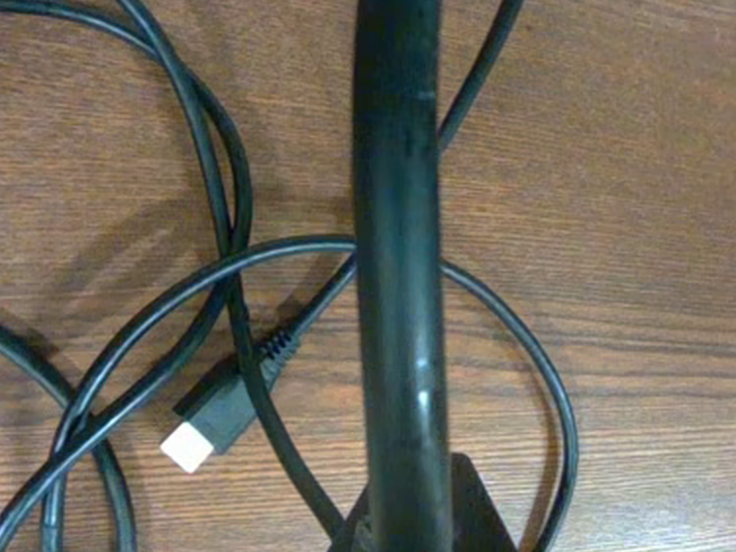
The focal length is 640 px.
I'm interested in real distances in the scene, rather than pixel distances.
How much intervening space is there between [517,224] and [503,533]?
196 mm

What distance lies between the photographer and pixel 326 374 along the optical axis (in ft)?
0.747

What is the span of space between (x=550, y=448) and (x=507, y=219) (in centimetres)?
9.3

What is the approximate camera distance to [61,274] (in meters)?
0.207

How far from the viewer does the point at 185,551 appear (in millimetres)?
211

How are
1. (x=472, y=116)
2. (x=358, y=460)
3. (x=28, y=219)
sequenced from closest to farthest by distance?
(x=28, y=219)
(x=358, y=460)
(x=472, y=116)

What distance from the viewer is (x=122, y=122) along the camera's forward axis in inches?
8.49

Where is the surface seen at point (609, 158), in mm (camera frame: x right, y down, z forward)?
(106, -52, 268)

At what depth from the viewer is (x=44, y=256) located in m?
0.206

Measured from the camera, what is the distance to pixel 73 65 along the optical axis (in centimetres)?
21.3

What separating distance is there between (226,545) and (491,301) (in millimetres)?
123

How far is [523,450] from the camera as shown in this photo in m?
0.246

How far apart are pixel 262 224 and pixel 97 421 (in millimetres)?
79

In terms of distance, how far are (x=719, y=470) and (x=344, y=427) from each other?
175mm

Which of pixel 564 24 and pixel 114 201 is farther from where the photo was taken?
pixel 564 24

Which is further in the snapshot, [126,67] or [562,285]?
[562,285]

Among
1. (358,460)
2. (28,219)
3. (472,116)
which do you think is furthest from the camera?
(472,116)

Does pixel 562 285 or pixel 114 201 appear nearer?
pixel 114 201

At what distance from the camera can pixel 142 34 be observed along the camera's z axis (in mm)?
217

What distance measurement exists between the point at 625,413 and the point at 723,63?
17.7cm

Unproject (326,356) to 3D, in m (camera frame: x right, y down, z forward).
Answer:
(-0.014, 0.028, 0.228)

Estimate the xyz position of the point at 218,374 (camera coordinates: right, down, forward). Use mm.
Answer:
(-48, 32, 216)

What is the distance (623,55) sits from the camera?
27.5 cm
